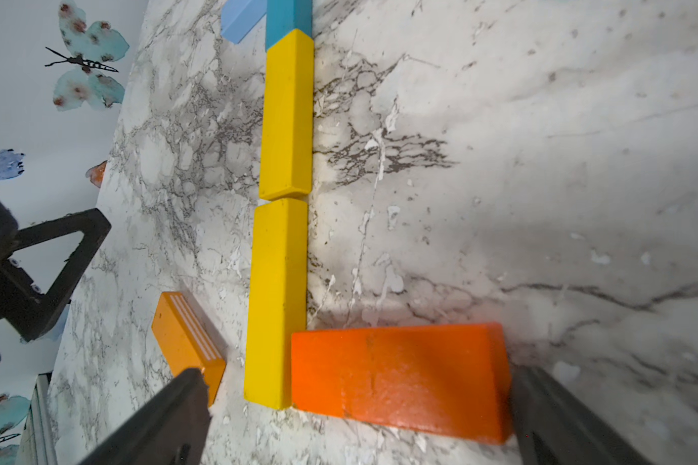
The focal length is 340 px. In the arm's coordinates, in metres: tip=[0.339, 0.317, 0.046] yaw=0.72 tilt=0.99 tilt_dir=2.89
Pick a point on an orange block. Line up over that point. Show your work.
Orange block: at (393, 379)
Where the gripper would land: (401, 378)
Error right in the picture ≈ -0.003 m
Error up in the picture ≈ -0.001 m
Picture right, in the arm's axes = (cos(yaw), sin(yaw)) = (cos(0.72), sin(0.72)) = (0.752, 0.659)
Picture up, in the arm's axes = (-sin(yaw), cos(yaw)) = (-0.659, 0.752)
Move = error right × picture right + error up × picture up = -0.003 × (0.752, 0.659) + (-0.001) × (-0.659, 0.752) = (-0.002, -0.003) m
Goal = tip + move = (0.339, 0.317) + (-0.002, -0.003) = (0.337, 0.314) m
Distance to move = √((-0.002)² + (-0.003)²) = 0.004 m
Lined up before moving (within 0.02 m)? 0.004 < 0.02, so yes
